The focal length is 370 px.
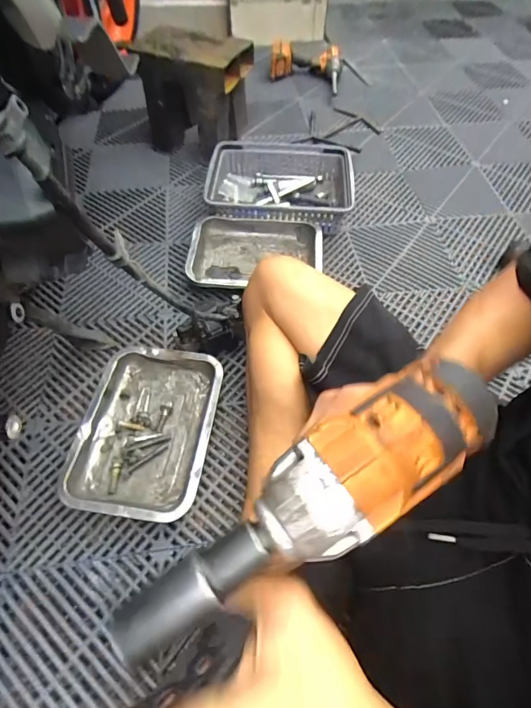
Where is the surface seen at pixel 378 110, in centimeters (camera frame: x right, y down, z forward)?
(33.0, -71.2, 108.3)

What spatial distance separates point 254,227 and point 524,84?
1.068 metres

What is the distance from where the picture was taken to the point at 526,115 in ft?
3.488

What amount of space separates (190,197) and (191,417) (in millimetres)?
557

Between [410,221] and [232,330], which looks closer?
[232,330]

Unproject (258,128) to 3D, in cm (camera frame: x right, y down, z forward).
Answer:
(-2.0, -63.0, 103.6)

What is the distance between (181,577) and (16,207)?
1.019 ft

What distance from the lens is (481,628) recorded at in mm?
312

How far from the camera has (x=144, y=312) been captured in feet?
2.299

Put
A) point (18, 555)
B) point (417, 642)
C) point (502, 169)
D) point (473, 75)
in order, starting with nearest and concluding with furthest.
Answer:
point (417, 642), point (18, 555), point (502, 169), point (473, 75)

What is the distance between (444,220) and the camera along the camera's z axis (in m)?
0.835

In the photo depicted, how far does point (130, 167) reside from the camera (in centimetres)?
96.2

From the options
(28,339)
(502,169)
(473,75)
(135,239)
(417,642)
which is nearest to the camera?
(417,642)

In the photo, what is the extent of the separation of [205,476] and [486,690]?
0.368 meters

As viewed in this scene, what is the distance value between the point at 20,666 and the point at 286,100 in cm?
136.2

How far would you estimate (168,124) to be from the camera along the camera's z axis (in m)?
1.040

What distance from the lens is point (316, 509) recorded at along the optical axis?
0.560 feet

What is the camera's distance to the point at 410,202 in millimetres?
871

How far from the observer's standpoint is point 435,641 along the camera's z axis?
1.030 ft

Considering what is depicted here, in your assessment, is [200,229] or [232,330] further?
[200,229]

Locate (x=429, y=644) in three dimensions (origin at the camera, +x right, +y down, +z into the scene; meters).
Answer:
(0.139, 0.246, 0.314)

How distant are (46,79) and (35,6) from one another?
0.209 metres
